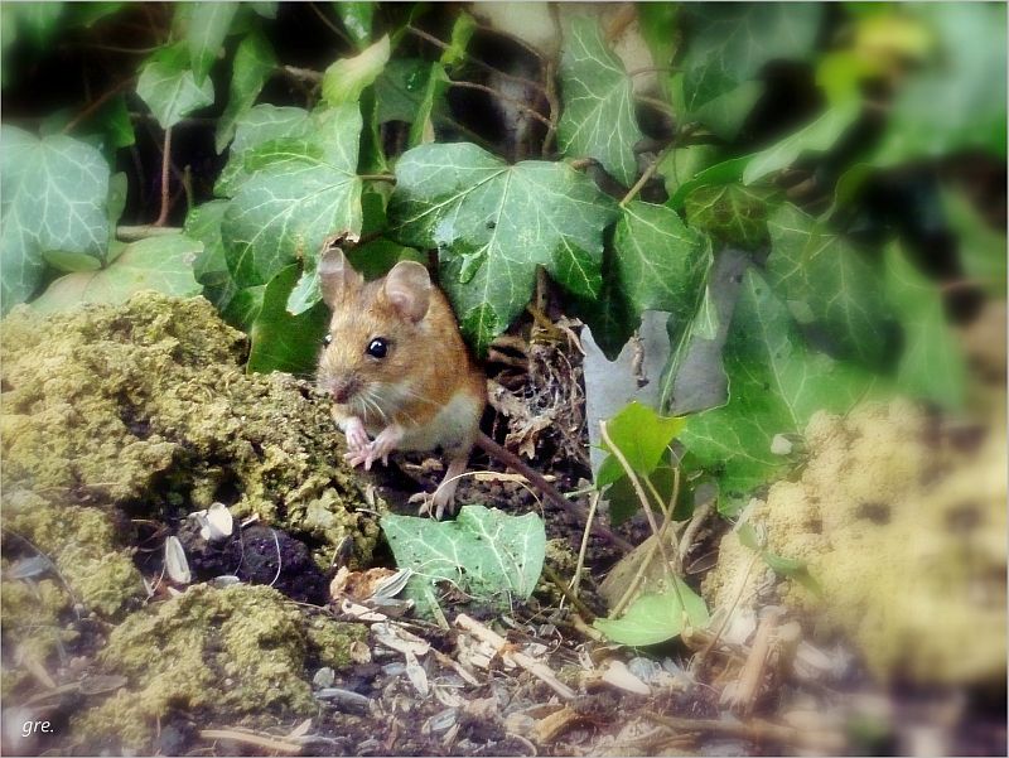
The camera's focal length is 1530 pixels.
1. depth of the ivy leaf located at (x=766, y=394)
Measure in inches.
14.0 inches
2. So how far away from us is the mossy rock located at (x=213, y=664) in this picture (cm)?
33.4 centimetres
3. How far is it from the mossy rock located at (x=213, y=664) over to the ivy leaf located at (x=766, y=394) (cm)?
14.0 centimetres
